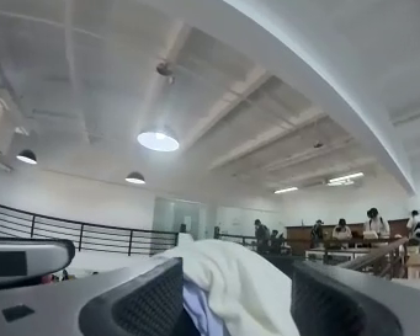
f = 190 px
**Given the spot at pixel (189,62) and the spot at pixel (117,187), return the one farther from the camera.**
The spot at pixel (117,187).

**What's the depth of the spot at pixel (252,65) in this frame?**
9.5 feet.

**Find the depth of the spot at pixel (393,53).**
6.0 feet.

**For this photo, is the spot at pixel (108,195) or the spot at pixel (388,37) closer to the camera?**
The spot at pixel (388,37).

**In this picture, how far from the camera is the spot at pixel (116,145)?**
19.4 feet.

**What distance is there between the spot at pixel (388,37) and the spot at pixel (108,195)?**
24.8 feet.

